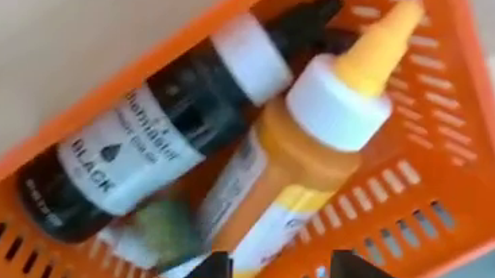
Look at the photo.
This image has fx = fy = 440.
Operator: To get to the black bottle at (139,145), must the orange bottle at (301,157) move right or left in the picture?
Robot: Left
Operator: Left or right: which lateral move takes the gripper away from the orange tray at (464,118)?
Robot: Left
